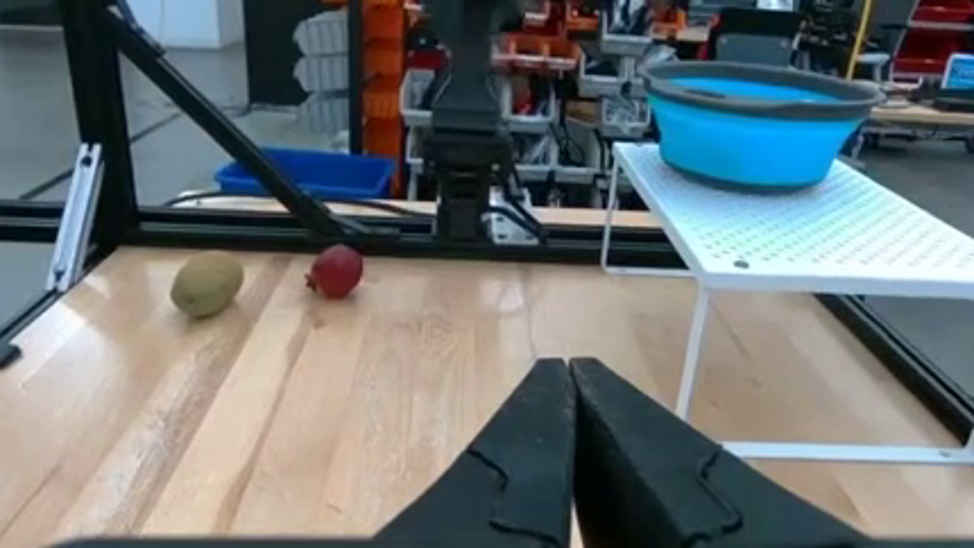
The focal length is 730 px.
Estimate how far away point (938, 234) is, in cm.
52.4
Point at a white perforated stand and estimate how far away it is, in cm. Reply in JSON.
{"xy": [830, 238], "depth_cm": 50.2}
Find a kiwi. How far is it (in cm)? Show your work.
Location: (209, 277)
Edges: (181, 310), (232, 258)
Size in the image = sqrt((232 - 181)**2 + (310 - 258)**2) = 73 px
True size ~ 6.2 cm
Depth = focal length * true size / size in the image = 730 * 6.2 / 73 = 62.0 cm
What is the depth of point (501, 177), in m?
0.777
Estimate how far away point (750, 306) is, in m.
0.714
